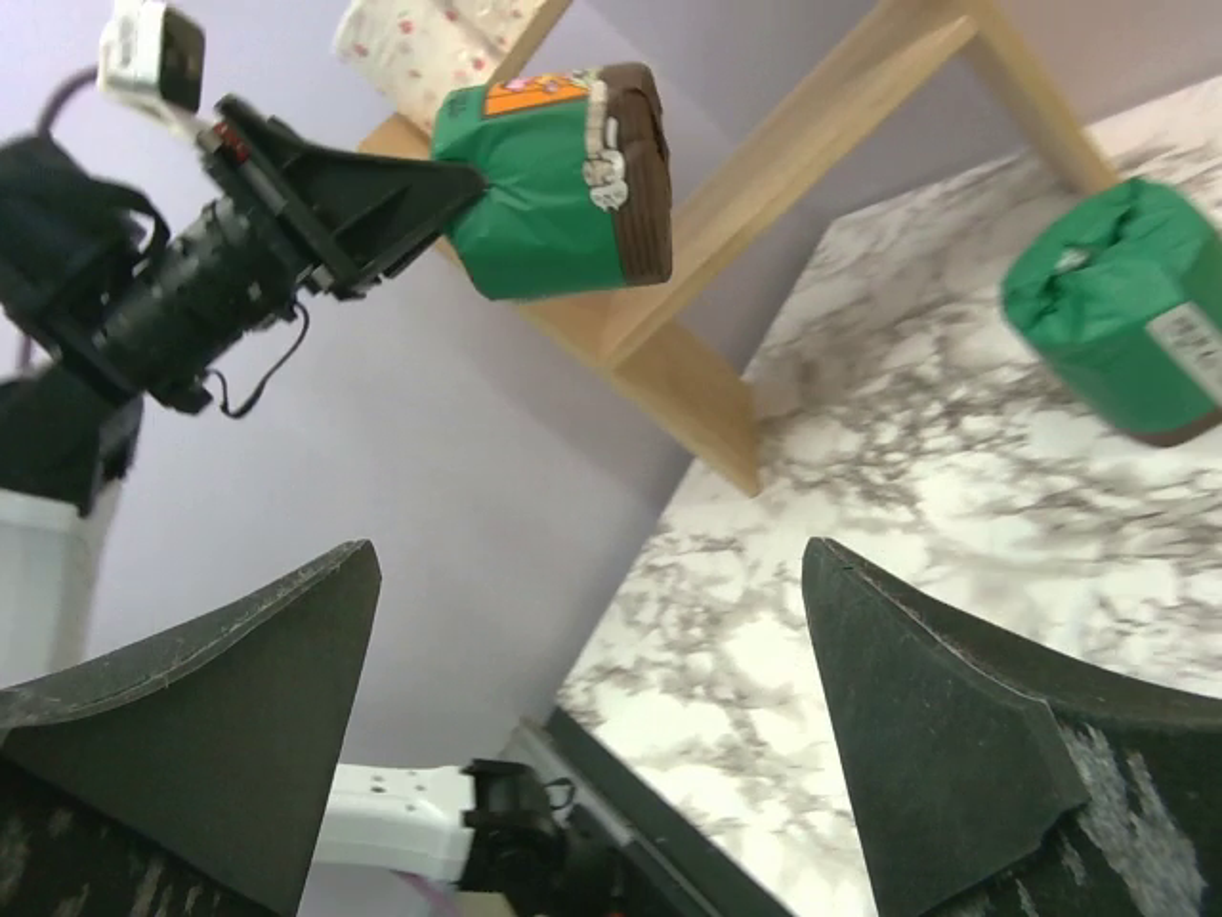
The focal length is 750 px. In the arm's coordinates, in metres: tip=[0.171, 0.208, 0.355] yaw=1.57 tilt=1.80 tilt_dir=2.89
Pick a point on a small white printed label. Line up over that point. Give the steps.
Small white printed label: at (1186, 333)
Going straight down, the gripper lands: below the picture
Error right in the picture: about 0.166 m
Error up in the picture: about 0.239 m
Picture right, in the arm's axes = (cos(yaw), sin(yaw)) = (cos(1.57), sin(1.57)) = (0.001, 1.000)
Picture up, in the arm's axes = (-sin(yaw), cos(yaw)) = (-1.000, 0.001)
Move = error right * picture right + error up * picture up = 0.166 * (0.001, 1.000) + 0.239 * (-1.000, 0.001) = (-0.239, 0.166) m
Target = tip + move = (0.171, 0.208) + (-0.239, 0.166) = (-0.068, 0.374) m
Length of the move = sqrt((-0.239)^2 + 0.166^2) = 0.291 m
Lined up before the move (within 0.02 m)? 0.291 >= 0.02, so no
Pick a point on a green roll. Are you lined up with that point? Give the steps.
Green roll: at (1114, 295)
Going straight down, the gripper lands: below the picture
Error right in the picture: about 0.155 m
Error up in the picture: about 0.256 m
Picture right, in the arm's axes = (cos(yaw), sin(yaw)) = (cos(1.57), sin(1.57)) = (0.001, 1.000)
Picture up, in the arm's axes = (-sin(yaw), cos(yaw)) = (-1.000, 0.001)
Move = error right * picture right + error up * picture up = 0.155 * (0.001, 1.000) + 0.256 * (-1.000, 0.001) = (-0.256, 0.155) m
Target = tip + move = (0.171, 0.208) + (-0.256, 0.155) = (-0.085, 0.363) m
Length of the move = sqrt((-0.256)^2 + 0.155^2) = 0.299 m
Lined up (within 0.02 m)? 0.299 >= 0.02, so no
